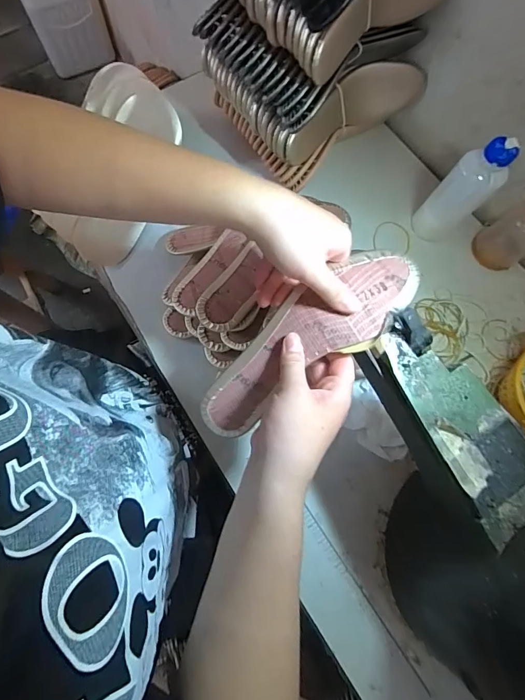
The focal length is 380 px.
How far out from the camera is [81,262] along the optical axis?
1310mm

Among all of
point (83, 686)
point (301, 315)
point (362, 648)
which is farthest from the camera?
point (362, 648)

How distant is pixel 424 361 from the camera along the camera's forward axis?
345 mm

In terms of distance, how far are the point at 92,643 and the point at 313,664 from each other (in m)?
0.879

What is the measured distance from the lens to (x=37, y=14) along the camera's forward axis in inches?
48.44

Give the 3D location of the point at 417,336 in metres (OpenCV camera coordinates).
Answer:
(0.136, -0.015, 0.348)

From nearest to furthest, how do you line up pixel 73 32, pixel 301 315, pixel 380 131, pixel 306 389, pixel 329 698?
pixel 306 389, pixel 301 315, pixel 380 131, pixel 329 698, pixel 73 32

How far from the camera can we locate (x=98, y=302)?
1.302 m

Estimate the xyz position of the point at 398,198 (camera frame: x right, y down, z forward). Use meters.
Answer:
(0.205, -0.234, 0.572)

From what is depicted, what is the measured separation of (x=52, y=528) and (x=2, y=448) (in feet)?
0.167

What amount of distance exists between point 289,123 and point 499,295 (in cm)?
38.2

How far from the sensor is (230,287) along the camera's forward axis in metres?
0.447

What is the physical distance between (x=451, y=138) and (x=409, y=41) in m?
0.149

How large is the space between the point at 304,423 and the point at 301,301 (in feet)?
0.369

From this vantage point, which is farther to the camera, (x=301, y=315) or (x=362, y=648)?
(x=362, y=648)

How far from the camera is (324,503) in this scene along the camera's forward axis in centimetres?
50.0

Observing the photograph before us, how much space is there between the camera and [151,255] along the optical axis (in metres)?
0.574

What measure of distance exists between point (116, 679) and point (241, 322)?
12.37 inches

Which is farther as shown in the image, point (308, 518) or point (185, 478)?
point (308, 518)

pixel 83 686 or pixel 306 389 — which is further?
pixel 306 389

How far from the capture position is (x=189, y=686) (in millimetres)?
287

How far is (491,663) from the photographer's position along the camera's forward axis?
340mm

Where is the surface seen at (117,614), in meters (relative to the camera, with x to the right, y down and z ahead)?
(-0.079, 0.139, 0.218)
